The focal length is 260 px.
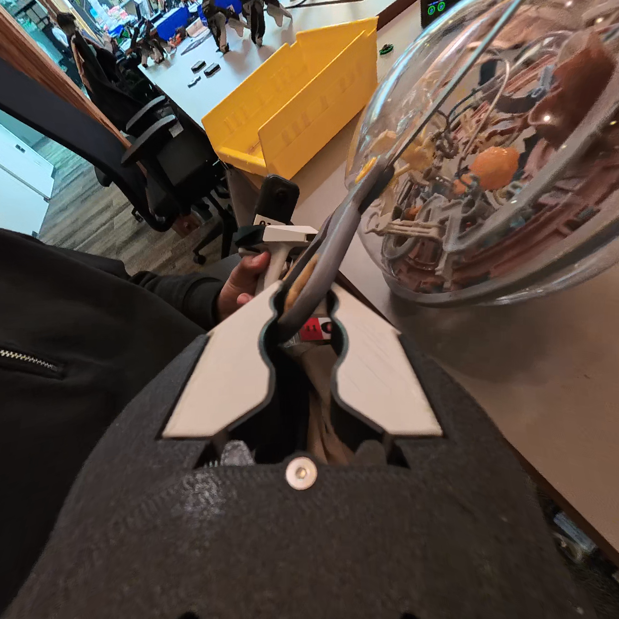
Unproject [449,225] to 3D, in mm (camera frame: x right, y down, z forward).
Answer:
(82, -49, 153)

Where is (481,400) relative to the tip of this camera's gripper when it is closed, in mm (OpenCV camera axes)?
(143, 91, 64)

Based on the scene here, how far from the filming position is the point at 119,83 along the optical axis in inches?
75.40

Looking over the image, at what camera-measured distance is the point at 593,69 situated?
108 mm

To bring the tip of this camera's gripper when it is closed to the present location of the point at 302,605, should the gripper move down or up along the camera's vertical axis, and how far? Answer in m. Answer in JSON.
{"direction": "down", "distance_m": 0.057}

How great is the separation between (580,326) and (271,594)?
0.29 metres

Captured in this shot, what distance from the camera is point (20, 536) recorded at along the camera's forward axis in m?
0.15

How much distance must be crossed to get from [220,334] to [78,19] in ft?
21.59

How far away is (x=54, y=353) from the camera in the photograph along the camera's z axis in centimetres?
22.2

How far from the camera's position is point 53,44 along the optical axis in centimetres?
407.8

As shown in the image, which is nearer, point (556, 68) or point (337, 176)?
point (556, 68)

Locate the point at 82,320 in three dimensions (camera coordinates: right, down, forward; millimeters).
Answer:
(-222, 11, 254)

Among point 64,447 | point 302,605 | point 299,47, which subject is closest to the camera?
point 302,605

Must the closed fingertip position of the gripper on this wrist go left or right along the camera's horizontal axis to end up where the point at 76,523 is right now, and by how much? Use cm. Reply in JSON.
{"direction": "left", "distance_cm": 4.3}

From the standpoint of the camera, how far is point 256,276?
0.865 feet

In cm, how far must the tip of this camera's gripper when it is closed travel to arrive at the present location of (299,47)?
66.4

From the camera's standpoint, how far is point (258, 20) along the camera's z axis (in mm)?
853

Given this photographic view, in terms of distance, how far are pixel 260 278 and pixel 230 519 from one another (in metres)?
0.23

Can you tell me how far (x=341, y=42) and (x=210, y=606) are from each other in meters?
0.70

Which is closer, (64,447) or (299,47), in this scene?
(64,447)

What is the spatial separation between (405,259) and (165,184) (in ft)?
3.54

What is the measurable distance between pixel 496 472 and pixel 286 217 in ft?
1.04

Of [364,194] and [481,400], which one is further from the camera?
[481,400]

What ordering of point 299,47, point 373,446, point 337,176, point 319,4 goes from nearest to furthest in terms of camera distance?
point 373,446
point 337,176
point 299,47
point 319,4

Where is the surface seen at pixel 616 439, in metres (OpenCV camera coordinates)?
(0.210, 0.089, 0.178)

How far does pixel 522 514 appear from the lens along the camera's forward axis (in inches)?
1.96

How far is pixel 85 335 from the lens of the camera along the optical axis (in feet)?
0.82
